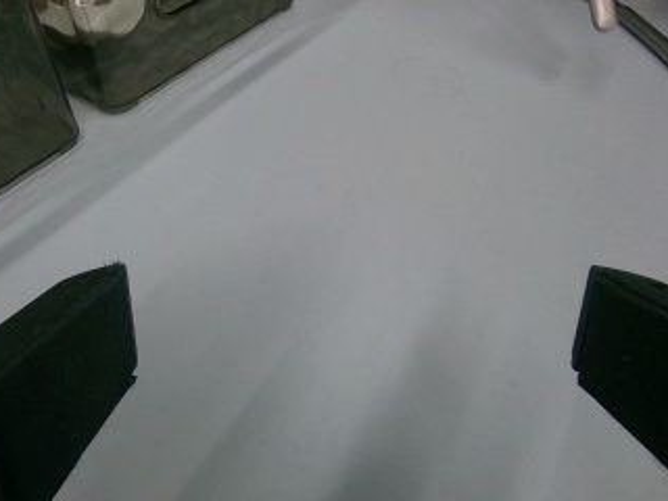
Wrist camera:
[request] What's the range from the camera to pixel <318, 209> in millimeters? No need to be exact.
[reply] 184 mm
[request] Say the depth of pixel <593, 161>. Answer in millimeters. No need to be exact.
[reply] 222 mm
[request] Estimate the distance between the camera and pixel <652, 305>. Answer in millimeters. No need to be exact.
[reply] 71 mm
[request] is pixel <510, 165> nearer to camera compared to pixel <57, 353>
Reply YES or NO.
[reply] NO
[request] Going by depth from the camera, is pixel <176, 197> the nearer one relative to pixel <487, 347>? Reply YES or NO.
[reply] NO
